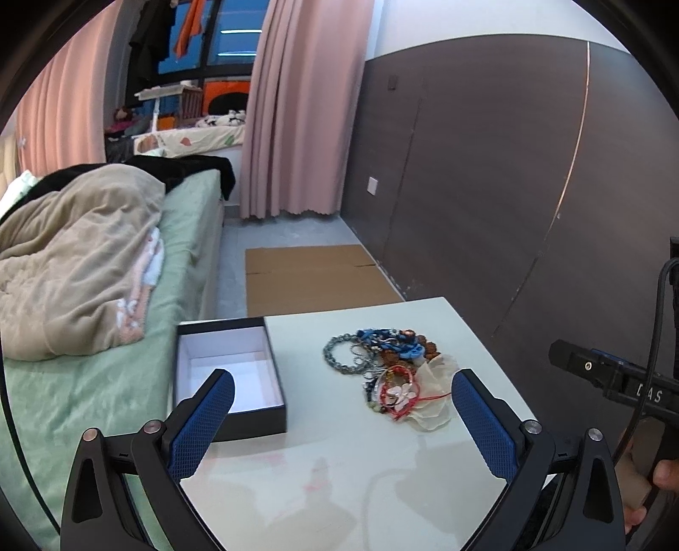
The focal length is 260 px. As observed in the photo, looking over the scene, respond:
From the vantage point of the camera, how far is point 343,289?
1.180 meters

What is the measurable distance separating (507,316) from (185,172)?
1.321 metres

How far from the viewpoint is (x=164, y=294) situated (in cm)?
37.1

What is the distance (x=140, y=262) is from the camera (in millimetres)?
375

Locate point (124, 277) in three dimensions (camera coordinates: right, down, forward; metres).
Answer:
(-0.377, -0.030, 0.336)

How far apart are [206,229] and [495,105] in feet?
3.266

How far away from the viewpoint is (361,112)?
4.432 ft

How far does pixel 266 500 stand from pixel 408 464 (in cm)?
14.4

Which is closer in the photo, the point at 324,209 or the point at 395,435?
the point at 395,435

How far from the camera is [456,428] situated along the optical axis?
0.836ft

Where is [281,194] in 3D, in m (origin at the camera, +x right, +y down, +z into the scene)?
(-0.387, -0.648, 1.568)

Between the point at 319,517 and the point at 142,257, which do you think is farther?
the point at 142,257

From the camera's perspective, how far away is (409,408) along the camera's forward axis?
259 mm

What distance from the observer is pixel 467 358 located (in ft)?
1.128

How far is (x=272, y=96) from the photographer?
3.651ft

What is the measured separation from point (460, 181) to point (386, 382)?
774 millimetres

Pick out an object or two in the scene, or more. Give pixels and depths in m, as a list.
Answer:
- dark wood wall [509,190]: 0.594 m
- white table [348,474]: 0.207 m
- open black box [256,385]: 0.270 m
- bed [185,261]: 0.471 m
- cream fabric flower [437,381]: 0.262 m

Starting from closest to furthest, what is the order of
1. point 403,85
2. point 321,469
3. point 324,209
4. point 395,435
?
point 321,469 → point 395,435 → point 403,85 → point 324,209
